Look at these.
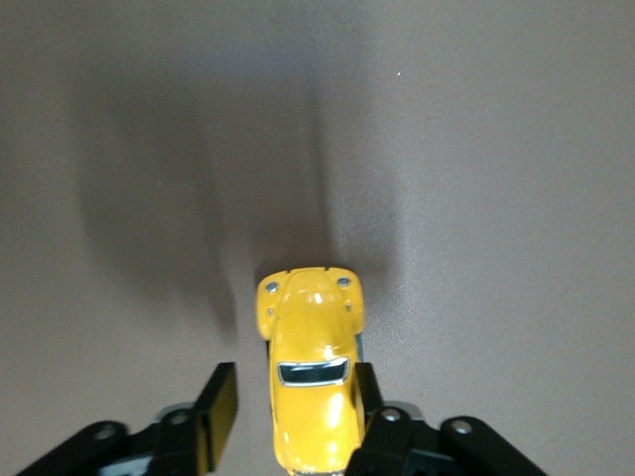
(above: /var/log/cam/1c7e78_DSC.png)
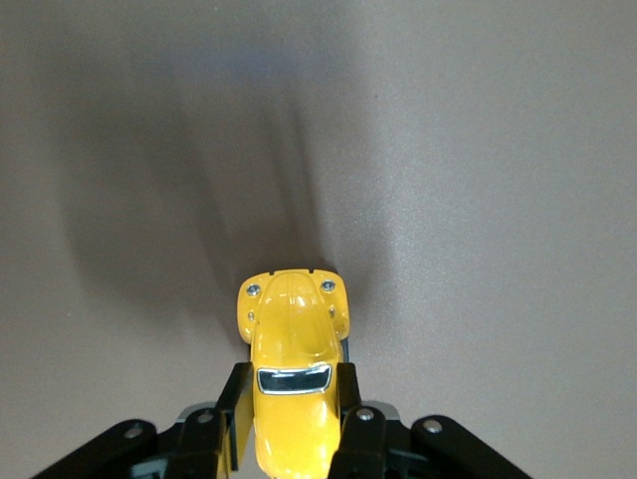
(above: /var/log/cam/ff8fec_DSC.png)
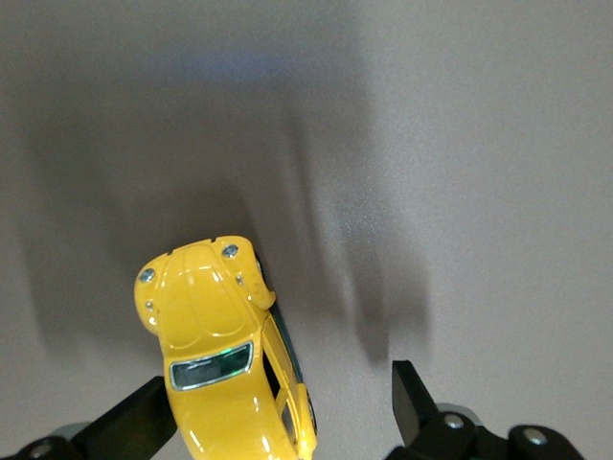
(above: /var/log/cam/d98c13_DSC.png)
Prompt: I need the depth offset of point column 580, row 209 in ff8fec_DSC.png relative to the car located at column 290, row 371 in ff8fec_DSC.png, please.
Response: Taking the car located at column 290, row 371 in ff8fec_DSC.png as the reference, point column 580, row 209 in ff8fec_DSC.png is farther away by 2.4 cm.

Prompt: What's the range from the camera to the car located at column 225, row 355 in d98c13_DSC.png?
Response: The car located at column 225, row 355 in d98c13_DSC.png appears at a camera distance of 12.1 cm.

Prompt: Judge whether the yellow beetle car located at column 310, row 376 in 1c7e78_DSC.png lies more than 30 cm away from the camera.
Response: No

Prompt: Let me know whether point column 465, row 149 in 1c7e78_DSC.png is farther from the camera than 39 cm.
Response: No

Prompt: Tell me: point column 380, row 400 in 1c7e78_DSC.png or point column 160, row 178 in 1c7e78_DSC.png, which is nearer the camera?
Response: Looking at point column 380, row 400 in 1c7e78_DSC.png and point column 160, row 178 in 1c7e78_DSC.png, what sits nearer the lens is point column 380, row 400 in 1c7e78_DSC.png.

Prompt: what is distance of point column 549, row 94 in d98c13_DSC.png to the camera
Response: The estimated depth of point column 549, row 94 in d98c13_DSC.png from the camera is 13.0 cm.

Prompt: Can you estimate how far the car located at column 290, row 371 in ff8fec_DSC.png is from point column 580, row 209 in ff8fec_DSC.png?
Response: Point column 580, row 209 in ff8fec_DSC.png and the car located at column 290, row 371 in ff8fec_DSC.png are 13.8 cm apart.

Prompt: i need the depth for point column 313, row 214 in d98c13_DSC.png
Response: Point column 313, row 214 in d98c13_DSC.png lies at roughly 13.8 cm from the camera.

